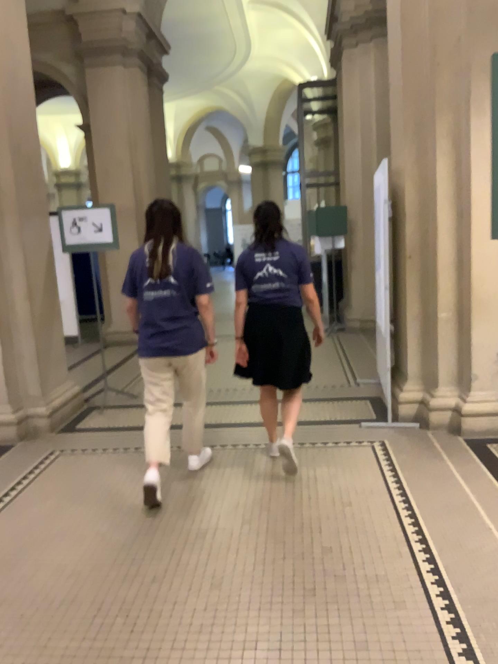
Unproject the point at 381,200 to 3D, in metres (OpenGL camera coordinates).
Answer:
(0.95, 0.89, -3.99)

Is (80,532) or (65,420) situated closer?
(80,532)

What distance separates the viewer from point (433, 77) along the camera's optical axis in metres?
3.78

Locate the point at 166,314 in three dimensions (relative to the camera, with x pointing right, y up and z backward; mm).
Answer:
(-459, 61, -3127)

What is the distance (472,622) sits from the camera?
2.07 metres

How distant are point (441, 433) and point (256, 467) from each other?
4.53 feet

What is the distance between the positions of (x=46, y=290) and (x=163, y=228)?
200 cm

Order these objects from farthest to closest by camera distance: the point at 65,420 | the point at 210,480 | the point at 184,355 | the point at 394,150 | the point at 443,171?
1. the point at 65,420
2. the point at 394,150
3. the point at 443,171
4. the point at 210,480
5. the point at 184,355

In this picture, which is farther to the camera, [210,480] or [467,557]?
[210,480]

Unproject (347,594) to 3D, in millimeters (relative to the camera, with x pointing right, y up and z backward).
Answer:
(405, -1096, -2270)

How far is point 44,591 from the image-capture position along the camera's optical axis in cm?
241

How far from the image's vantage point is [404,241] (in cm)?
419

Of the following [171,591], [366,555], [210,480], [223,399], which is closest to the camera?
[171,591]

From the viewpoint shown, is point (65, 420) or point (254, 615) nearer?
point (254, 615)

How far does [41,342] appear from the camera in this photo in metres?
4.68

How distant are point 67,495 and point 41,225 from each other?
7.50ft

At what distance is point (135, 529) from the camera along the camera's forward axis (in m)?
2.89

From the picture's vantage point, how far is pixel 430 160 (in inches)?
153

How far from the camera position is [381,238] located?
413cm

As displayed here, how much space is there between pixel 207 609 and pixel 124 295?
5.56 ft

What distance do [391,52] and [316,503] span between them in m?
3.20

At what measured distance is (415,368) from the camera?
14.0ft

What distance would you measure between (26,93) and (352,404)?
3.65 meters
